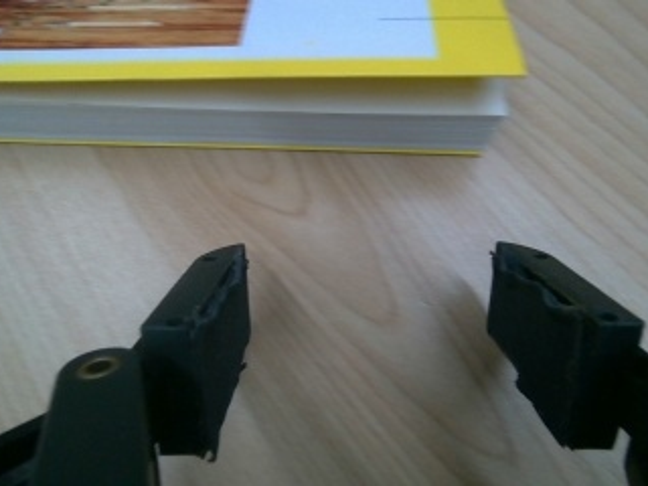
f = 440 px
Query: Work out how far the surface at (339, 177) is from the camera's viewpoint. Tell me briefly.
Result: That's 4.8 inches.
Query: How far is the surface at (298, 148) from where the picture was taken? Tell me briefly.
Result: Estimated at 5.0 inches.
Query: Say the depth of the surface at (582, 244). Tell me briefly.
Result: Roughly 4.5 inches.
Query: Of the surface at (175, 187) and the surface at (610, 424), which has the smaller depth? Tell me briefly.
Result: Going with the surface at (610, 424).
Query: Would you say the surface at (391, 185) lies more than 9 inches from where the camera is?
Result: no
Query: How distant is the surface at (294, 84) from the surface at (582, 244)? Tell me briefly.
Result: The distance is about 3.4 inches.
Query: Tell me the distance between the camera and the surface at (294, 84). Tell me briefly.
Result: 4.3 inches or so.
